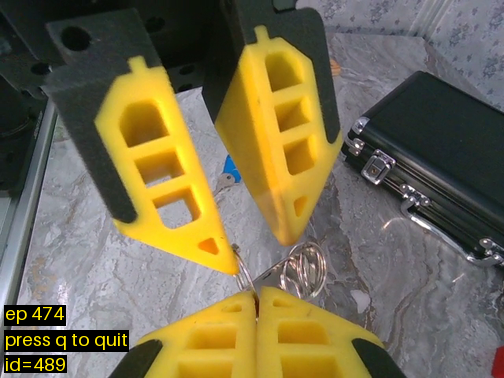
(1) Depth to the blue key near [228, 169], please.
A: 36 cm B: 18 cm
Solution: A
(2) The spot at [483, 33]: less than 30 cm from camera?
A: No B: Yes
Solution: A
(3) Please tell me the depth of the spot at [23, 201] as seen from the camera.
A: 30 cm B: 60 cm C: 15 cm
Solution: A
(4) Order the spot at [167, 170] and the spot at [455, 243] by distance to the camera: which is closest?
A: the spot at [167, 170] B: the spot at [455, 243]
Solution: A
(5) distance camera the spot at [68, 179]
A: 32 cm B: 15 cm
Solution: A
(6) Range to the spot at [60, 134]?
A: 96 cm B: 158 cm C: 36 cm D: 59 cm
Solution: C
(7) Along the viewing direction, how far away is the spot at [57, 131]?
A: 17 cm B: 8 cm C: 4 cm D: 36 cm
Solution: D
